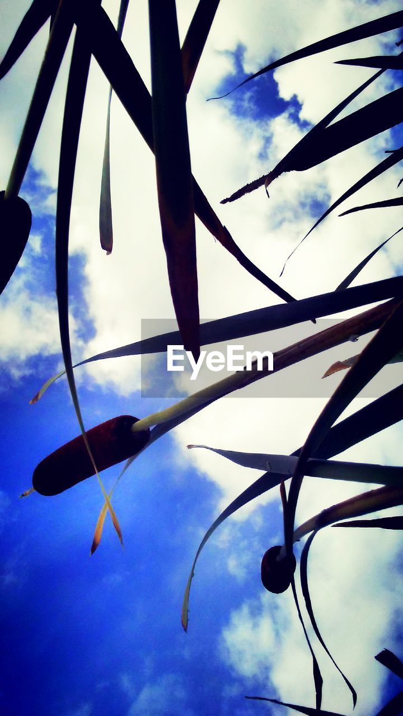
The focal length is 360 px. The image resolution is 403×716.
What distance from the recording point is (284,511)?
44 cm

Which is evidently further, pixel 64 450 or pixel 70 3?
pixel 64 450

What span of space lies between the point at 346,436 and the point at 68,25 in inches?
20.7

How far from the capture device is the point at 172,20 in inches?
9.5

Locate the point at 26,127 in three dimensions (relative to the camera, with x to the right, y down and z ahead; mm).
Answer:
(-145, -190, 294)

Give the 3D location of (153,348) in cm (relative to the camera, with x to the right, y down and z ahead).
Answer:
(-6, -1, 44)

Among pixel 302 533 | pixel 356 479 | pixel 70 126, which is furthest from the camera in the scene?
pixel 302 533

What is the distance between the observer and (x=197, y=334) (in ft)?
0.91

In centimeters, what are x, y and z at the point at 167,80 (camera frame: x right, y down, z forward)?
(-2, -19, 24)

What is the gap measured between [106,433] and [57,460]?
70 millimetres

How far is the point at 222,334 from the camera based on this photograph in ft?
1.37

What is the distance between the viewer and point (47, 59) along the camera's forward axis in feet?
0.98

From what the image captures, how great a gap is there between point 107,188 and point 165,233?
1.16ft

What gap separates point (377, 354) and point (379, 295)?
0.34 feet

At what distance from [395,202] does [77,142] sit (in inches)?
20.1

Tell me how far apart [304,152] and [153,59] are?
1.10ft

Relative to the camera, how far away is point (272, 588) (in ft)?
1.48

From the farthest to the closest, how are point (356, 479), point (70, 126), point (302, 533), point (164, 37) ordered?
1. point (302, 533)
2. point (356, 479)
3. point (70, 126)
4. point (164, 37)

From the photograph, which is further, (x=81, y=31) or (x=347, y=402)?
(x=347, y=402)

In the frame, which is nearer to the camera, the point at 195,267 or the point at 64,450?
the point at 195,267

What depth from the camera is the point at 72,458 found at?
43 centimetres

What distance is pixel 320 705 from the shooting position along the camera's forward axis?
0.51 meters

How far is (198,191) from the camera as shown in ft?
1.19
